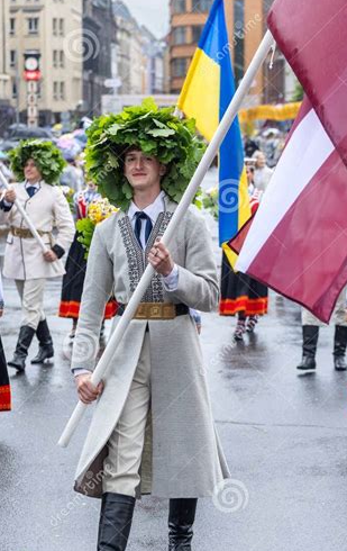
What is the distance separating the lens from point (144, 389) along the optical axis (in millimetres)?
6086

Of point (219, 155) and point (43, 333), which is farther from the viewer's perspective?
point (43, 333)

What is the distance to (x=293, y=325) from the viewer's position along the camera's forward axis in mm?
15860

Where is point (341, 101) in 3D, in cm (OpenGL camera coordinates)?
(63, 65, -508)

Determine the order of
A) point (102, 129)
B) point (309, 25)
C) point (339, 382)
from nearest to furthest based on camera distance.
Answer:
point (309, 25)
point (102, 129)
point (339, 382)

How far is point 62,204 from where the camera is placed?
12835mm

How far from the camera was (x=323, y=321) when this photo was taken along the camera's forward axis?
524 cm

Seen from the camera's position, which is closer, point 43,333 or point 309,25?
point 309,25

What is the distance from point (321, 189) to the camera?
531cm

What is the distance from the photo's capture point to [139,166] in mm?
6033

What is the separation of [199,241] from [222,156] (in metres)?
3.52

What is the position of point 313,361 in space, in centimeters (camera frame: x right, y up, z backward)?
(127, -78, -1226)

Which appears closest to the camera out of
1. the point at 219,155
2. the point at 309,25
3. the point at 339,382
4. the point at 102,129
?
the point at 309,25

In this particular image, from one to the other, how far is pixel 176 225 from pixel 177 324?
1.87 feet

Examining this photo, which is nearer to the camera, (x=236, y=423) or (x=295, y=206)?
(x=295, y=206)

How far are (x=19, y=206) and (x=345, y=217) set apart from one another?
7249mm

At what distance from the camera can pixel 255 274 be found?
5.40 metres

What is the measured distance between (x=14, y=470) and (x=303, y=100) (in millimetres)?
3753

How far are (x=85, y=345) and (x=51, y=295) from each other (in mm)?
12947

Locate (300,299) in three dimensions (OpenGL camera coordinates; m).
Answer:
(0.50, -0.09, -5.30)

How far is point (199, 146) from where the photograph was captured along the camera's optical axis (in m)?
6.24

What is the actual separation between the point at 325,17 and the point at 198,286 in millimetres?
1314

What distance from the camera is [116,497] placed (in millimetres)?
5848
